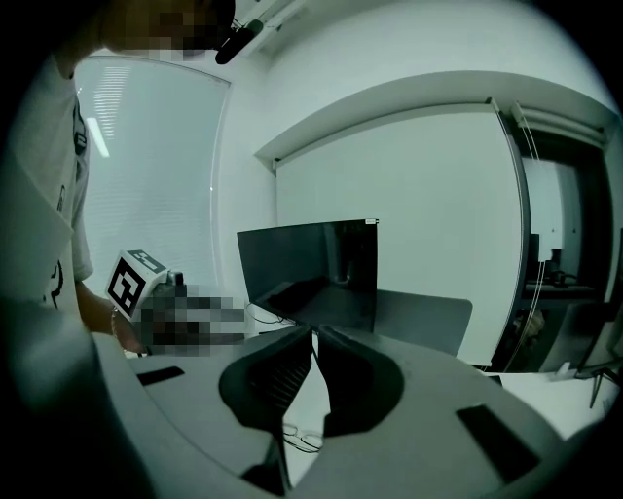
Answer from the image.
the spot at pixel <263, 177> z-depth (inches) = 39.5
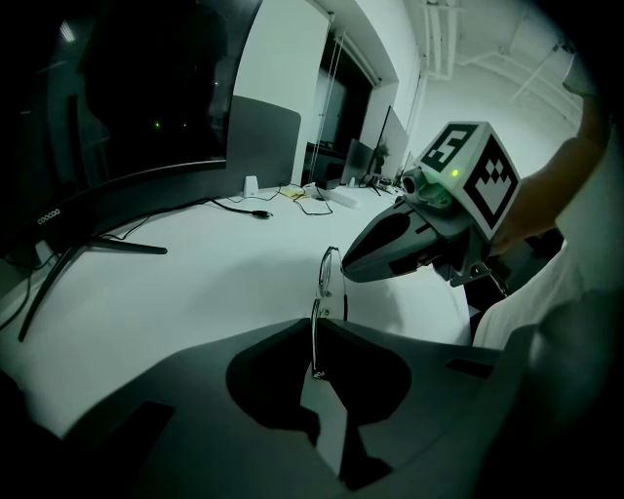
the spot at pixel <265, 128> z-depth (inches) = 12.4
